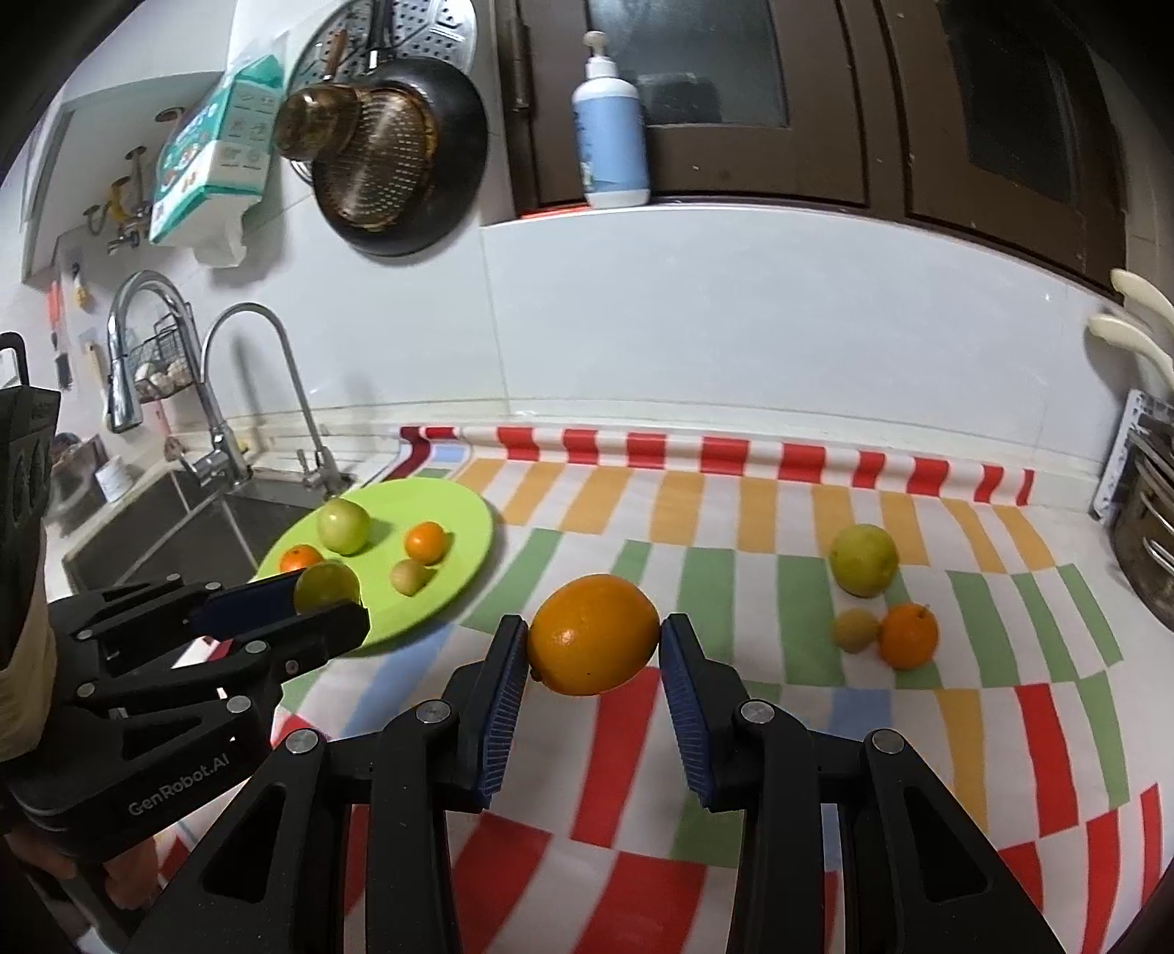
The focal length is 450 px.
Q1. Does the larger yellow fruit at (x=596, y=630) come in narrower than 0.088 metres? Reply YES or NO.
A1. YES

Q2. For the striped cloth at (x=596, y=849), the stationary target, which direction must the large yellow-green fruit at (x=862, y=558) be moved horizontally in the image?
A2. left

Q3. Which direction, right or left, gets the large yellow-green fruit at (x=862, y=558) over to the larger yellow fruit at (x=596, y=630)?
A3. left

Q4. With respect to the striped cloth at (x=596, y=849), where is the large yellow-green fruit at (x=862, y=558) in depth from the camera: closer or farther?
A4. farther

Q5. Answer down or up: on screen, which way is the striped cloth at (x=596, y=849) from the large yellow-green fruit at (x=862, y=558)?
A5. down

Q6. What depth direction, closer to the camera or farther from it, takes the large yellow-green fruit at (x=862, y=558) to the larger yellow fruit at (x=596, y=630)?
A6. closer

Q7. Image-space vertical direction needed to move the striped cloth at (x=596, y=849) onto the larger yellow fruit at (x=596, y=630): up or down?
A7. up

